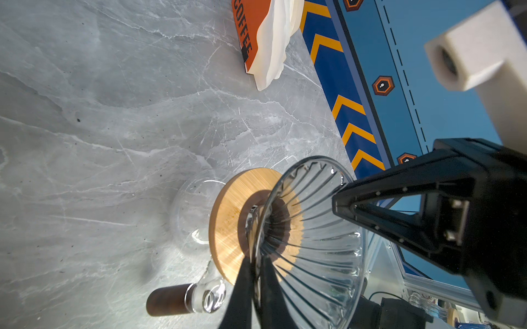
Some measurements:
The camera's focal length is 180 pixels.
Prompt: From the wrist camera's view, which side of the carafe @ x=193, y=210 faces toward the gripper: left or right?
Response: right

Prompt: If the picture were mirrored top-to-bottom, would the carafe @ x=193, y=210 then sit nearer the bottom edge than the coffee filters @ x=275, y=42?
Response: no

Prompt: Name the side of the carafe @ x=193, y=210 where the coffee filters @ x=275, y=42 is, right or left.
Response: right

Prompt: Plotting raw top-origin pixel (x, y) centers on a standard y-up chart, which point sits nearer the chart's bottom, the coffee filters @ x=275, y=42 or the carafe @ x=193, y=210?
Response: the coffee filters

